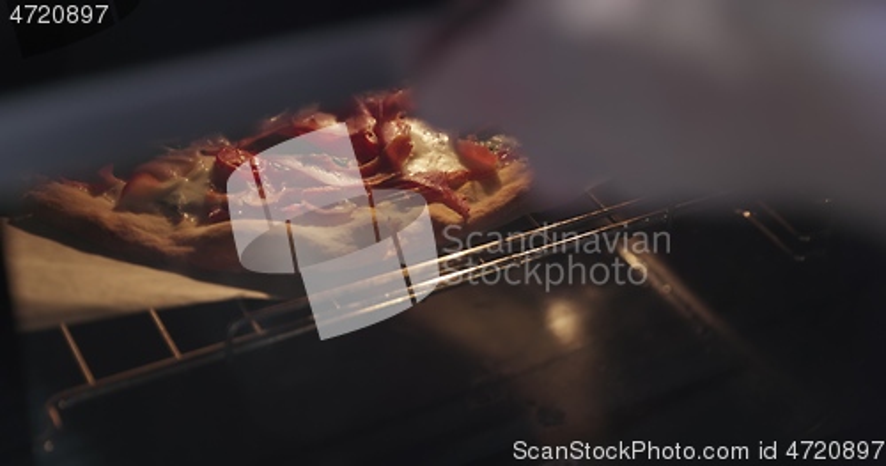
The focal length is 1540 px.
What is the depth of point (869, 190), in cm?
97.4
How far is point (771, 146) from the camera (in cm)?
96.4
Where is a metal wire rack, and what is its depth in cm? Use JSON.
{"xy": [303, 321], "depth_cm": 84.9}
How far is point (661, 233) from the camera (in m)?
0.937
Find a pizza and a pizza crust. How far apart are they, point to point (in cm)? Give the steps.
Pizza: pixel (204, 206), depth ≈ 88.5 cm
Pizza crust: pixel (220, 238), depth ≈ 86.2 cm
Offset in the image plane ≈ 2.2 cm
Depth offset = 88.5 - 86.2 = 2.3 cm
Distance = √(offset in the image plane² + depth offset²) = √(2.2² + 2.3²) = 3.2 cm
